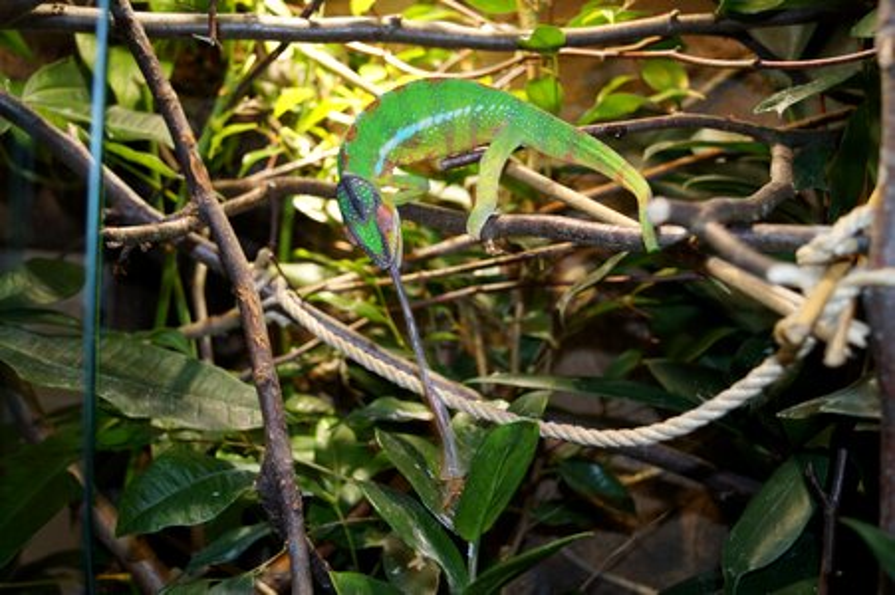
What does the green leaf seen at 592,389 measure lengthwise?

4.8 inches

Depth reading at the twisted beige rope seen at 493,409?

25.8 inches

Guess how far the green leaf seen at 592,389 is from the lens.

29.4 inches

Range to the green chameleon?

25.1 inches

